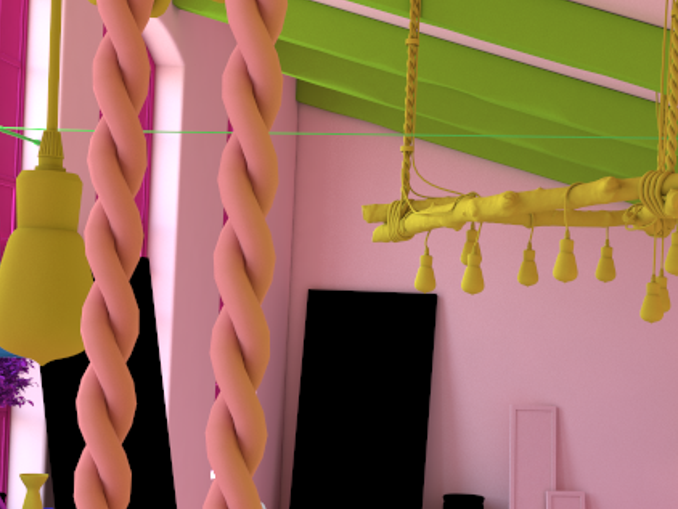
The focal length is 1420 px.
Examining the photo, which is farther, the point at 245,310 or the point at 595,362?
the point at 595,362

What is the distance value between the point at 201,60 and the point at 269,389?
3328 millimetres

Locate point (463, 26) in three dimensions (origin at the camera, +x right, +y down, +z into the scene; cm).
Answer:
(59, -108, 683)

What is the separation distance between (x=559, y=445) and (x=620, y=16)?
6.21m

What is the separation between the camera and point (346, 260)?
12.7 metres

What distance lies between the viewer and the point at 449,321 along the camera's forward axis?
1246 centimetres

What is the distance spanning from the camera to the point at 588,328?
12.2 meters

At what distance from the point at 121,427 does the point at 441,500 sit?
12.2 m

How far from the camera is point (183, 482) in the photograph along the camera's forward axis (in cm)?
976

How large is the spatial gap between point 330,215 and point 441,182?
1.03 meters

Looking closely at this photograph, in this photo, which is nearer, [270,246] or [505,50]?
[270,246]

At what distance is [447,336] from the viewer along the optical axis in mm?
12459

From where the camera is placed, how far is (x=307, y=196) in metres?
12.8

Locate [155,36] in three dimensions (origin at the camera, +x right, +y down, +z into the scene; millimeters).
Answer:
(-1156, -1375, 9241)

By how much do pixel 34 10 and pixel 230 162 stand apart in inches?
294

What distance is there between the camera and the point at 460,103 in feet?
35.0

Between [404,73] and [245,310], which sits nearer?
[245,310]

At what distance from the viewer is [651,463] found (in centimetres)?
1205

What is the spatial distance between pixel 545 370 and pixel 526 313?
1.70 ft

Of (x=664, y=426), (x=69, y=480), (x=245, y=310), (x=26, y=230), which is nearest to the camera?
(x=245, y=310)

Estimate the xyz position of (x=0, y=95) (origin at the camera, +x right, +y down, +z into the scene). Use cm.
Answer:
(-167, -78, 729)

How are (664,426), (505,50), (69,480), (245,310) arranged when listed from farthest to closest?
(664,426) → (505,50) → (69,480) → (245,310)

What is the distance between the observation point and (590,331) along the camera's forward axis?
1223cm
